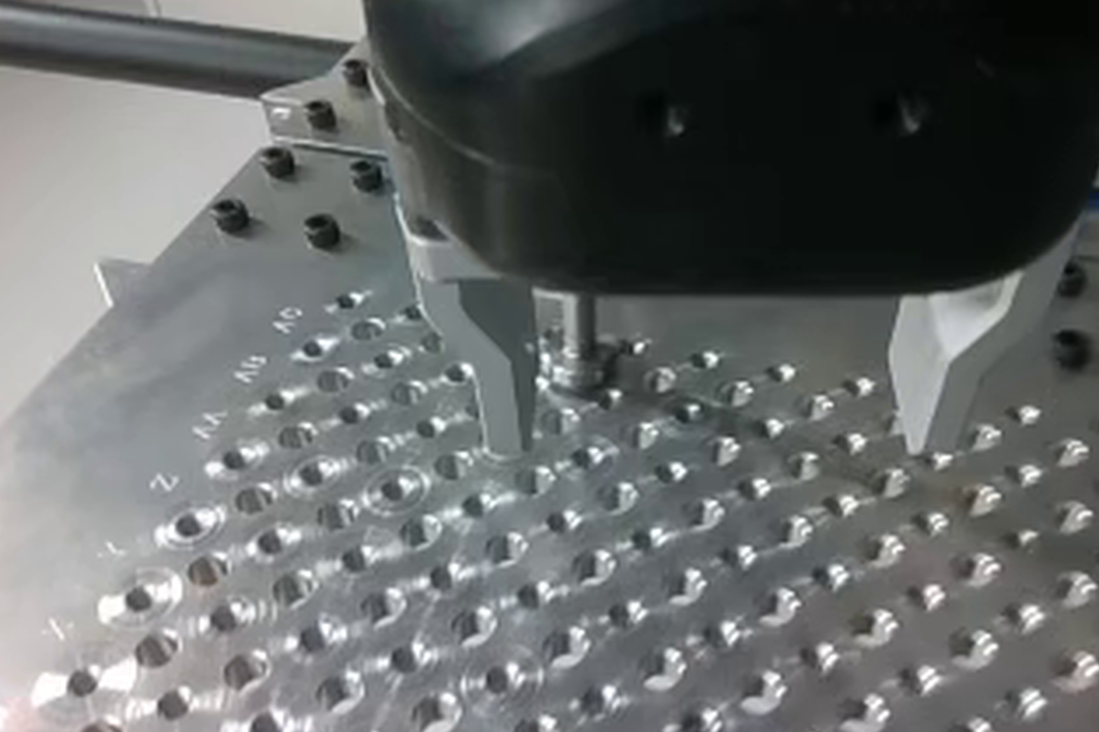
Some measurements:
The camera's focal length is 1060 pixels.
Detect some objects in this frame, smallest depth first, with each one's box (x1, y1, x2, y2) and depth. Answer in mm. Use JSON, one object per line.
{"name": "metal bolt", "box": [550, 294, 609, 392], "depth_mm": 268}
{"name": "black screw", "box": [1050, 329, 1092, 371], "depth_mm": 274}
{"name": "black screw", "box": [1057, 263, 1088, 298], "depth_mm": 295}
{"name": "black screw", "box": [304, 214, 340, 249], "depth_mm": 311}
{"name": "black screw", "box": [210, 200, 248, 235], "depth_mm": 315}
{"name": "black screw", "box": [350, 161, 385, 193], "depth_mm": 332}
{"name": "black screw", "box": [259, 147, 298, 179], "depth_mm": 337}

